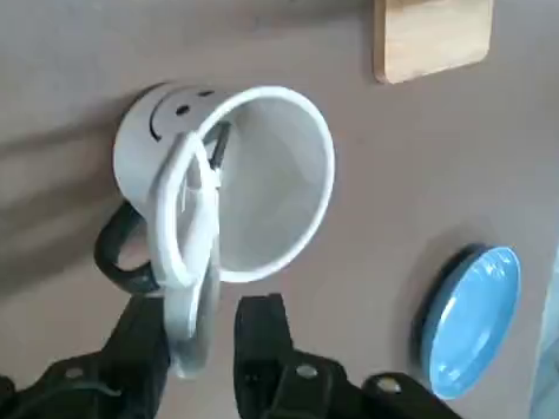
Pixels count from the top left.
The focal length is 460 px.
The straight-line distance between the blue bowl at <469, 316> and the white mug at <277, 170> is 0.453 m.
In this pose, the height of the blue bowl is 0.025 m.
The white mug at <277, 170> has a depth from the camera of 0.265 m.
